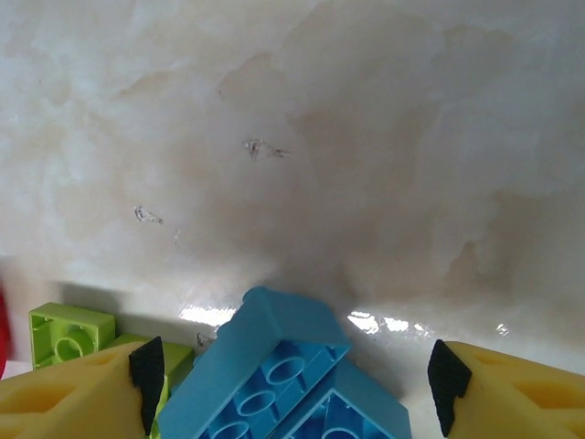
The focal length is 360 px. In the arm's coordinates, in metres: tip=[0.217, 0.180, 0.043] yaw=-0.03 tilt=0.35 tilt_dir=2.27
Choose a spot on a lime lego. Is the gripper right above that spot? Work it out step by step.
Lime lego: at (69, 334)
Spot straight below the gripper: (304, 337)
Error right in the picture ≈ -0.097 m
Error up in the picture ≈ -0.017 m
Picture right, in the arm's axes = (cos(yaw), sin(yaw)) = (cos(-0.03), sin(-0.03)) = (1.000, -0.030)
Picture up, in the arm's axes = (-sin(yaw), cos(yaw)) = (0.030, 1.000)
Move = error right × picture right + error up × picture up = -0.097 × (1.000, -0.030) + (-0.017) × (0.030, 1.000) = (-0.098, -0.014) m
New position = tip + move = (0.217, 0.180) + (-0.098, -0.014) = (0.119, 0.166) m
Distance to move = √((-0.098)² + (-0.014)²) = 0.099 m
Lined up (within 0.02 m)? 0.099 ≥ 0.02, so no
